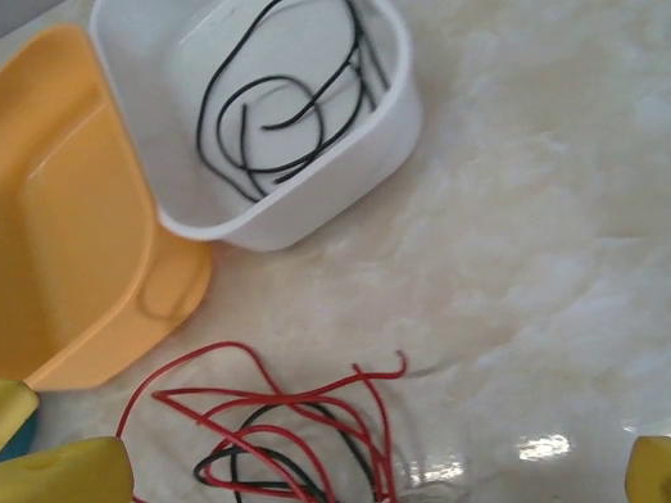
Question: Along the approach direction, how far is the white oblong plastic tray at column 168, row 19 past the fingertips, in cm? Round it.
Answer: 35 cm

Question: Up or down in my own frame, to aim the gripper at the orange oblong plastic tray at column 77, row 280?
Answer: down

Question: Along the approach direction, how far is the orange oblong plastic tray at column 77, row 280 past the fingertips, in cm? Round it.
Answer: 26 cm

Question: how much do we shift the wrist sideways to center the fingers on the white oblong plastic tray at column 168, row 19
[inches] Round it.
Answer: left: 6 in

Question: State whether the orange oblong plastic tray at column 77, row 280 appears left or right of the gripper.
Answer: left

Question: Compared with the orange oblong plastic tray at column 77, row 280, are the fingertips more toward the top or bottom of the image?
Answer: bottom

